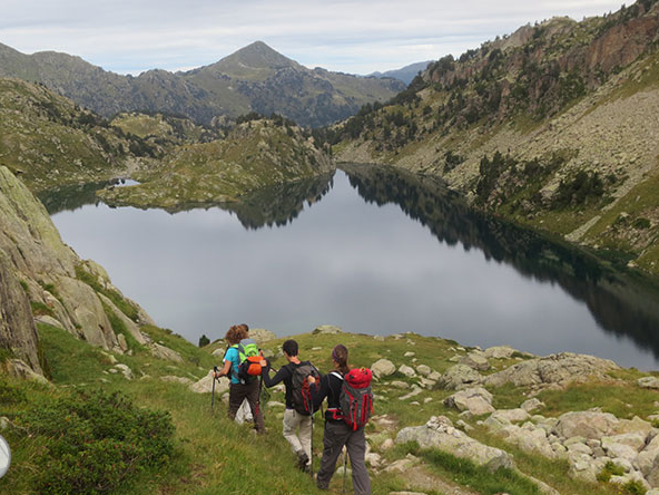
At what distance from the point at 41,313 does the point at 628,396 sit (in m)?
36.8

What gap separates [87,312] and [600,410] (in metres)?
33.2

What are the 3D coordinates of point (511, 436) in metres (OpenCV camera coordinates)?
(8.98, 9.34, 20.68)

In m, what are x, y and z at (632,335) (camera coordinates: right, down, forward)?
(47.48, 13.73, 66.25)

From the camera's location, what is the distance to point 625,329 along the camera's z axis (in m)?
68.2

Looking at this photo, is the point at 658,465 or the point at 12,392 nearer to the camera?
the point at 12,392

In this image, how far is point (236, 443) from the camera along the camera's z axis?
490 inches

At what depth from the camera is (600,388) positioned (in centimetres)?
2918

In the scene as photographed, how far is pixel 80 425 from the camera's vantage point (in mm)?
8953

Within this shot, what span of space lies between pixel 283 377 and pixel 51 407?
20.0 feet

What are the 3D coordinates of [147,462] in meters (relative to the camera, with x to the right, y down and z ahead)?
(-4.20, 4.94, 9.33)

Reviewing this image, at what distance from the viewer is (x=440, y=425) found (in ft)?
59.9

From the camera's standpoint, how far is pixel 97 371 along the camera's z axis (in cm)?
2037

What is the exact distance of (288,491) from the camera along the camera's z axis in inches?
417

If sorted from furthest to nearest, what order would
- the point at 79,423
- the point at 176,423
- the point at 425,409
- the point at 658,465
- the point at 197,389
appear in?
the point at 425,409
the point at 197,389
the point at 658,465
the point at 176,423
the point at 79,423

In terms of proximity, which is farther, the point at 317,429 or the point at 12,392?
the point at 317,429

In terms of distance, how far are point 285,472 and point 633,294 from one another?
87.9 meters

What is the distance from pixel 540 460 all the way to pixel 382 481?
321 inches

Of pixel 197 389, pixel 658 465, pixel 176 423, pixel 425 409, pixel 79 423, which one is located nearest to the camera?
pixel 79 423

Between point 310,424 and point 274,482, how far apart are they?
263 cm

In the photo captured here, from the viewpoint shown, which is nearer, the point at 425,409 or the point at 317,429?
the point at 317,429

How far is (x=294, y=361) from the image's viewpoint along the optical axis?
1265 cm

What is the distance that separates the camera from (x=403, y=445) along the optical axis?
17858 millimetres
